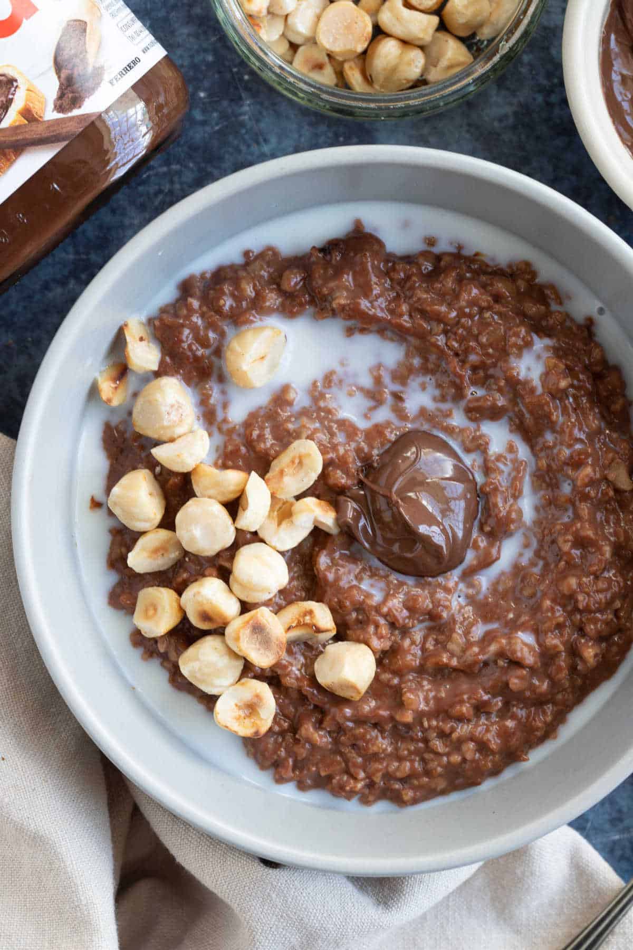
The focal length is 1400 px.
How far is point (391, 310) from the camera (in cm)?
34.0
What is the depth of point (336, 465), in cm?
33.8
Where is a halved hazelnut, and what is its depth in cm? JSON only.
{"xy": [211, 664], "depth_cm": 33.2}
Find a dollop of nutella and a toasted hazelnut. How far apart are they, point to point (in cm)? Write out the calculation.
Dollop of nutella: at (415, 507), depth ≈ 33.2 cm
Toasted hazelnut: at (137, 501), depth ≈ 33.3 cm
Difference across the image ≈ 6.6 cm
Depth difference = 33.3 - 33.2 = 0.1 cm
Total distance = sqrt(difference across the image^2 + depth difference^2) = sqrt(6.6^2 + 0.1^2) = 6.6 cm
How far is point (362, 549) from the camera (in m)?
0.34
